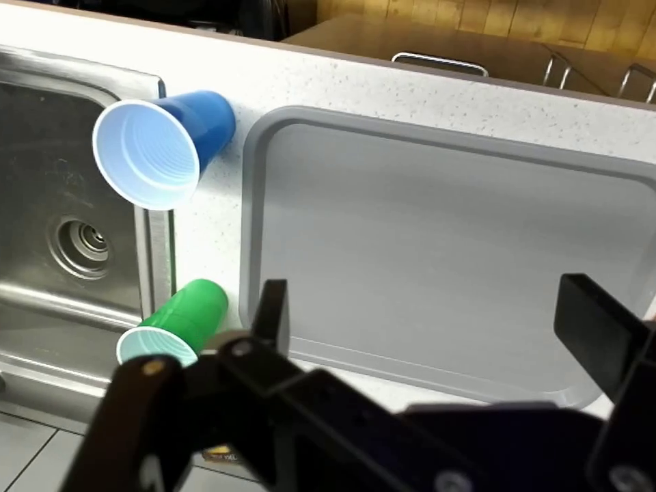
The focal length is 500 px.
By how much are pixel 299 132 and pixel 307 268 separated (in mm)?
154

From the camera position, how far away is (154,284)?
24.53 inches

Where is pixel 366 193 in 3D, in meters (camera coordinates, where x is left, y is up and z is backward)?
(-0.039, 0.053, -0.501)

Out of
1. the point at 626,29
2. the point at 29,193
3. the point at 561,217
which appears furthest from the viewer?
the point at 626,29

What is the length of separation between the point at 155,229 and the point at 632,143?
0.493 meters

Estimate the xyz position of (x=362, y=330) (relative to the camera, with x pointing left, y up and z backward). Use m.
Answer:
(-0.040, -0.099, -0.584)

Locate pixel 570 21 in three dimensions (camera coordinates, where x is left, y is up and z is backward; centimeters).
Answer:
(-55.9, 51.7, -114.1)

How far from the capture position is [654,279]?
0.472 meters

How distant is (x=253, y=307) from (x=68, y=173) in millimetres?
344

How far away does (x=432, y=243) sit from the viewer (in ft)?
1.682

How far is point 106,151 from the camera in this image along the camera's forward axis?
41.8cm

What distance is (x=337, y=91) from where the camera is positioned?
0.462 metres

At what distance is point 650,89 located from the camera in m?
0.645

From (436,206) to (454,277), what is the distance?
8.4 cm

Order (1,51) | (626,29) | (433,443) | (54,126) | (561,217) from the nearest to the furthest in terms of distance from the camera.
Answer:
(433,443), (561,217), (1,51), (54,126), (626,29)

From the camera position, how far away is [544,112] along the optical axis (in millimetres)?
434

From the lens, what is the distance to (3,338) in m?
0.797

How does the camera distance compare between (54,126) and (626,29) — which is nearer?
(54,126)

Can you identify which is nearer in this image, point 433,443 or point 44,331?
point 433,443

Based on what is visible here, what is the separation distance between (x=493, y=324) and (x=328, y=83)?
30.9cm

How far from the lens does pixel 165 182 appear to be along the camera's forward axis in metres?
0.446

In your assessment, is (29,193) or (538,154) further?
(29,193)

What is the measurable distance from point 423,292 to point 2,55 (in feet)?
1.649
